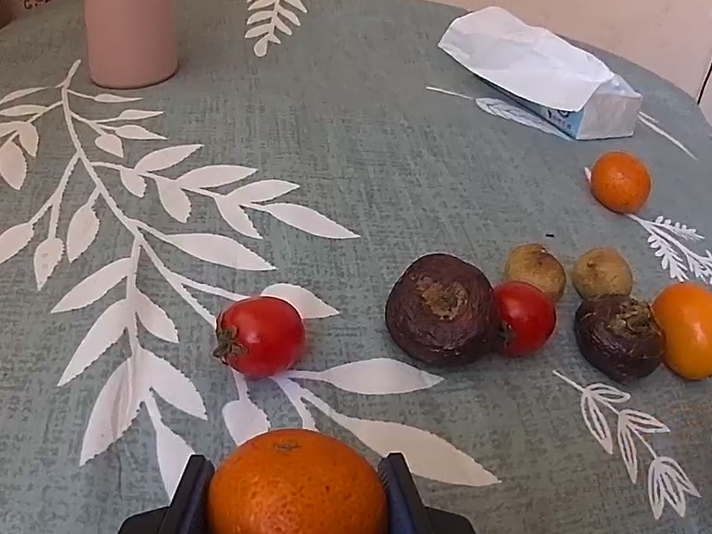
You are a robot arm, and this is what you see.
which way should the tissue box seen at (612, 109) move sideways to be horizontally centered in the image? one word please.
Left.
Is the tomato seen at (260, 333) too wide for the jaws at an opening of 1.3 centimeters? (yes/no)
Yes.
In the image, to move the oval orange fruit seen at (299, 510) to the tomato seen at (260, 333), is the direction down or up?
Up.
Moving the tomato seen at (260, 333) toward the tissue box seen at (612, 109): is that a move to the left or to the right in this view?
Right.
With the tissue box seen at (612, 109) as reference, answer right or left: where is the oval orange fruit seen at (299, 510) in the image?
Left.
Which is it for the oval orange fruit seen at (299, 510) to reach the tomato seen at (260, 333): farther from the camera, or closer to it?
Farther.
